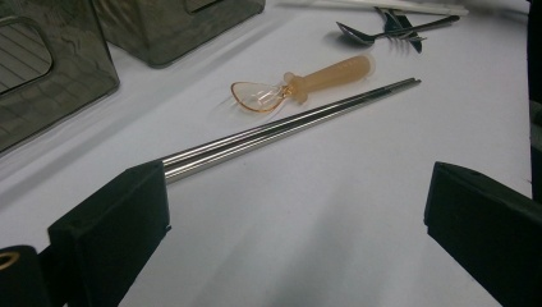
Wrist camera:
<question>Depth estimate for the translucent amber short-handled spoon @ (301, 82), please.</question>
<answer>20.6 centimeters from the camera.</answer>
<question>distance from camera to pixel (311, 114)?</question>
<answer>20.1 centimeters.</answer>
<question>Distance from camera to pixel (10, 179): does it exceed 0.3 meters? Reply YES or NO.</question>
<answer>NO.</answer>
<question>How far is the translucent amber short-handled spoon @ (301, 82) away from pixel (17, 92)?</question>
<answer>Around 16.7 centimeters, point to point.</answer>
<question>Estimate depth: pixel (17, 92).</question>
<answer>Maybe 14.3 centimeters.</answer>
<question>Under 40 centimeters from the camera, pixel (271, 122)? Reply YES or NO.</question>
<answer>YES.</answer>
